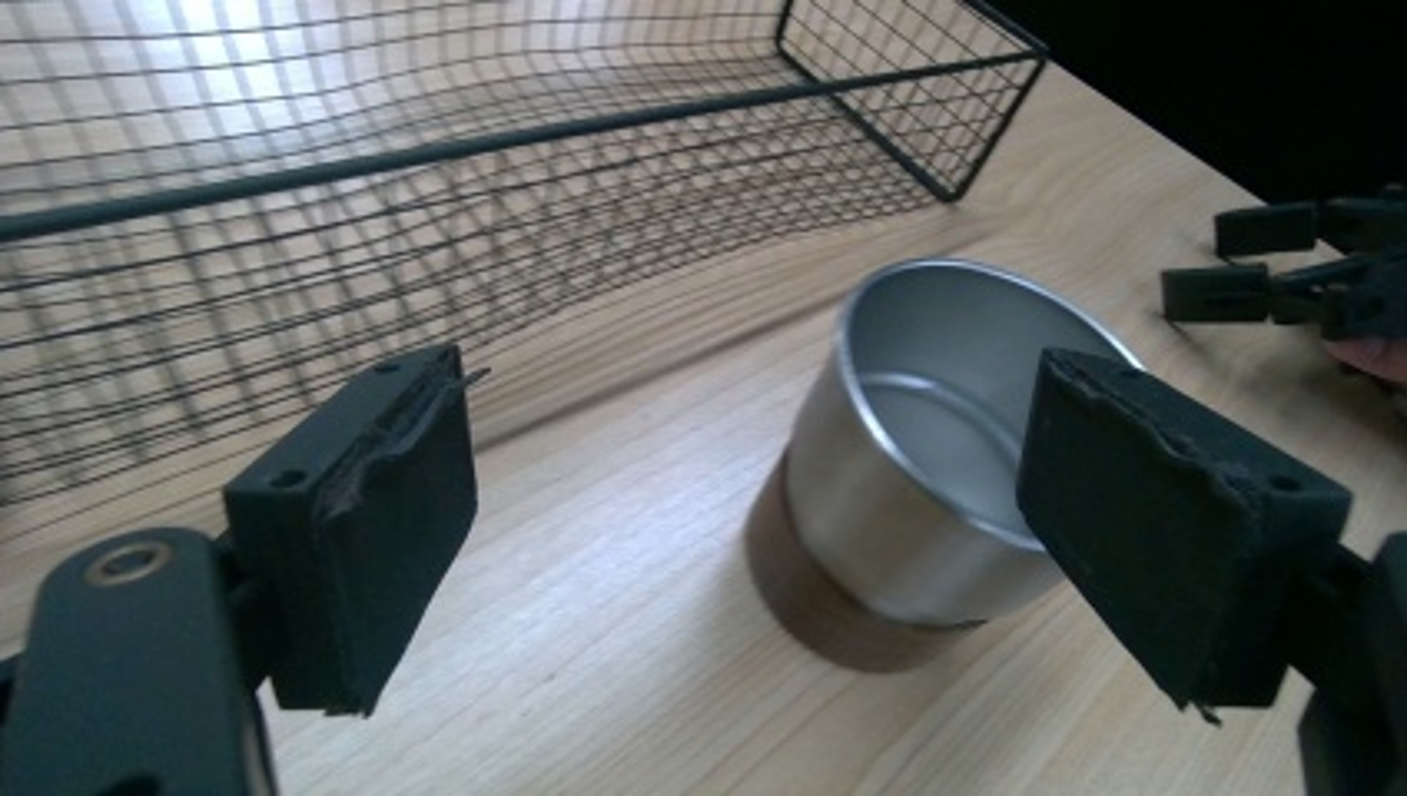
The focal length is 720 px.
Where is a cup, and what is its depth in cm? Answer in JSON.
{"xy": [897, 555], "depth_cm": 14.7}
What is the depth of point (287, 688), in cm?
7.2
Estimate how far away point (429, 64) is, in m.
0.317
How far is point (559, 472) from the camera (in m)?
0.211
